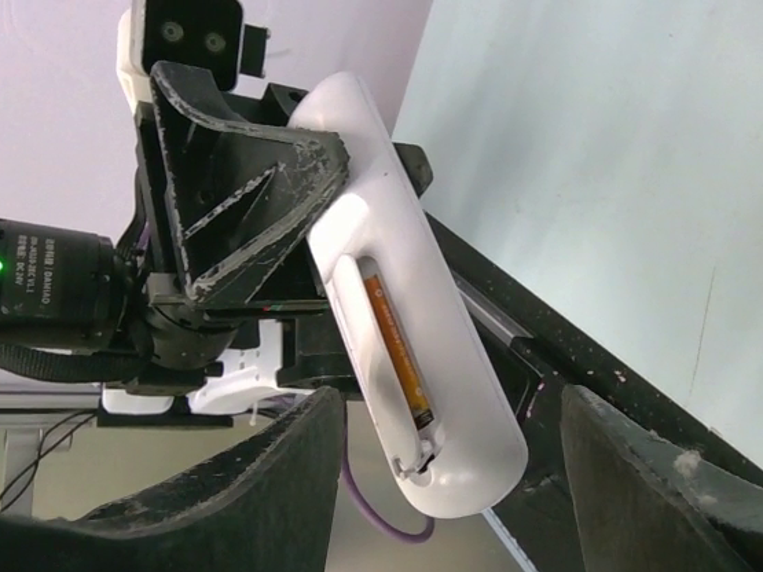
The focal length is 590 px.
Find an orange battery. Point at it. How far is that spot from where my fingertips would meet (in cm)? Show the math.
Where the fingertips would meet: pixel (452, 400), depth ≈ 14.9 cm
Orange battery: pixel (378, 299), depth ≈ 16.7 cm
Ahead = object depth - fingertip depth = 16.7 - 14.9 = 1.8 cm
Right of the fingertips ≈ -2.1 cm
Down from the fingertips ≈ -2.7 cm
Total distance = √(ahead² + right² + down²) = √(1.8² + (-2.1)² + (-2.7)²) = 3.9 cm
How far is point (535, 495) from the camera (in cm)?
39.7
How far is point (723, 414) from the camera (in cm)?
29.7
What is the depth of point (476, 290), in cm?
48.2
